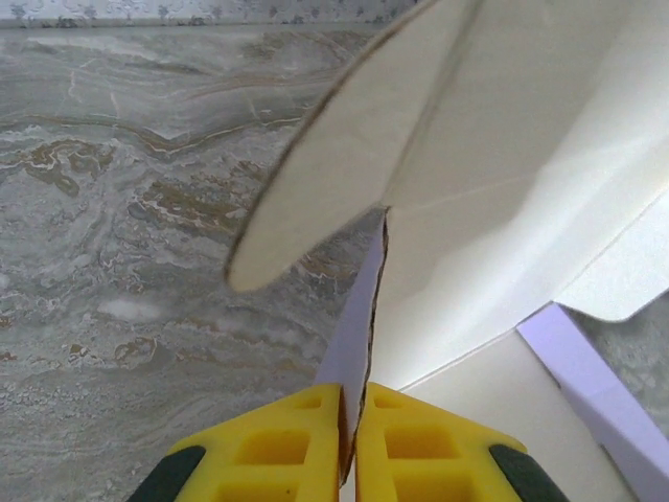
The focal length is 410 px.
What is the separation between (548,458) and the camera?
9.84 inches

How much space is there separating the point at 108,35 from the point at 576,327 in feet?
1.42

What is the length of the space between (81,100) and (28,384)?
0.21 m

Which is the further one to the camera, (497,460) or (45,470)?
(45,470)

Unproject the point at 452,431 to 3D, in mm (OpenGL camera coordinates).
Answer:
(19, -30, -67)

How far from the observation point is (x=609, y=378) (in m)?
0.25

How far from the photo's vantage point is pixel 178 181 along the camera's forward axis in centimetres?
29.7

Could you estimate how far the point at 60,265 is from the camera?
0.798 feet

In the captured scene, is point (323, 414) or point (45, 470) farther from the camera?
point (45, 470)

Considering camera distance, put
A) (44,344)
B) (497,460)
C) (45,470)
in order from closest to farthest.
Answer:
(497,460), (45,470), (44,344)

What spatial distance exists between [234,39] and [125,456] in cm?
36.6

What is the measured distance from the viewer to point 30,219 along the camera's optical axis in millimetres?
252

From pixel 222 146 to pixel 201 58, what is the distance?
0.357 ft

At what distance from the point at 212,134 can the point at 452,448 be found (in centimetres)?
31.6

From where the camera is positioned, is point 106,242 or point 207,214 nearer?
point 106,242

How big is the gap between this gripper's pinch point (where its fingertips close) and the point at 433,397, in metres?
0.18

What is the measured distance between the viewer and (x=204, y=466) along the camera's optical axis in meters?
0.06

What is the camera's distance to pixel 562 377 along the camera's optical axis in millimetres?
268

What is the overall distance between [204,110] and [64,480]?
10.63 inches

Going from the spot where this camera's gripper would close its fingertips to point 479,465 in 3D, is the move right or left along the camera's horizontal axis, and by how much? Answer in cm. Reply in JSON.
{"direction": "right", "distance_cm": 1.8}

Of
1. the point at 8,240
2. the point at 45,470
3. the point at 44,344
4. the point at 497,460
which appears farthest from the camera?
the point at 8,240

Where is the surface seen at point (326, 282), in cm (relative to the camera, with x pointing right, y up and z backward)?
(-0.9, -2.2, -29.1)

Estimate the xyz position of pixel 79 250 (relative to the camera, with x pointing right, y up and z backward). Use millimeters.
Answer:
(-160, 1, -251)

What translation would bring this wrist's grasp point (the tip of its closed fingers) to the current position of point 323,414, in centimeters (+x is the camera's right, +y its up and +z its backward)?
(-0.4, 0.6, 2.0)

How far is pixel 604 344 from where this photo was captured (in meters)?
0.34

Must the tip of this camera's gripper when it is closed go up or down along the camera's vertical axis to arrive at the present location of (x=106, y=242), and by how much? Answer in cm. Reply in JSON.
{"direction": "up", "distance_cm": 4.1}

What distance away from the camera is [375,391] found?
0.08 m
